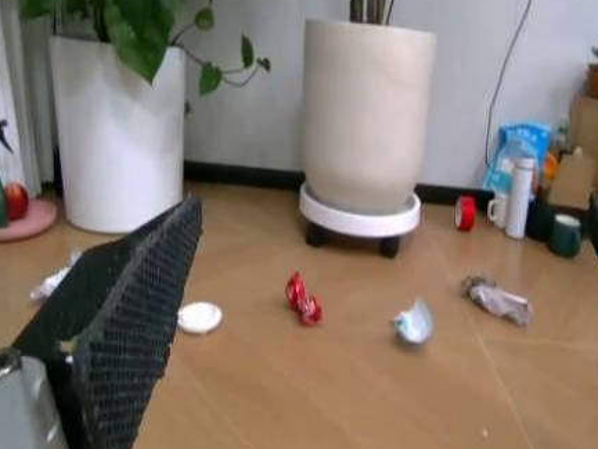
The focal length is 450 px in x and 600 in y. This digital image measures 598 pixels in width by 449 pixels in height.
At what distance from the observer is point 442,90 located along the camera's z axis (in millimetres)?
1701

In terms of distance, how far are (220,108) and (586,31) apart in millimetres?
1456

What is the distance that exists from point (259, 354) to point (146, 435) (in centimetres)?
25.3

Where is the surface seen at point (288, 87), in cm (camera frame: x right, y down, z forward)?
(-3.6, -40.3, 176.5)

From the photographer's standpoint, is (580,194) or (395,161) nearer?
(395,161)

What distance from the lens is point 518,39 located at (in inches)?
64.39

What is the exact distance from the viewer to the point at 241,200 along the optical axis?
5.617 feet

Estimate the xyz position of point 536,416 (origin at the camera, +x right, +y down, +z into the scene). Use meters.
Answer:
(0.443, 0.269, 0.798)

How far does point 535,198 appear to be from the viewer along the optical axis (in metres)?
1.522

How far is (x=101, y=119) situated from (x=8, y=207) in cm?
33.6

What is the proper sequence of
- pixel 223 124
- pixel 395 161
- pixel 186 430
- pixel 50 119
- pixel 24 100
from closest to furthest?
1. pixel 186 430
2. pixel 395 161
3. pixel 24 100
4. pixel 50 119
5. pixel 223 124

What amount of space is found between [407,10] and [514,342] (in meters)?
1.042

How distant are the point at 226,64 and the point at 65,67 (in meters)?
0.619

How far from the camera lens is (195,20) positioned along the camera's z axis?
4.413ft

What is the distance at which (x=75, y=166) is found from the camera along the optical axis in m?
1.346

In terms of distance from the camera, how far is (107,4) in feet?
3.827

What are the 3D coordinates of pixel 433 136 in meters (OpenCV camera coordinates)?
(0.544, -0.265, 1.747)

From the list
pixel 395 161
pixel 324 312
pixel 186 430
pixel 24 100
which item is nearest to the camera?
pixel 186 430

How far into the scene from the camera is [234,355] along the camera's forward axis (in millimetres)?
923

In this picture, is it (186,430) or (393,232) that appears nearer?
(186,430)

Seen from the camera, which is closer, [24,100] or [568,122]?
[24,100]

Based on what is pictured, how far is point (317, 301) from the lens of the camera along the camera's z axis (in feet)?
3.643

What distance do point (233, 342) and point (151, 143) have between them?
0.612 metres
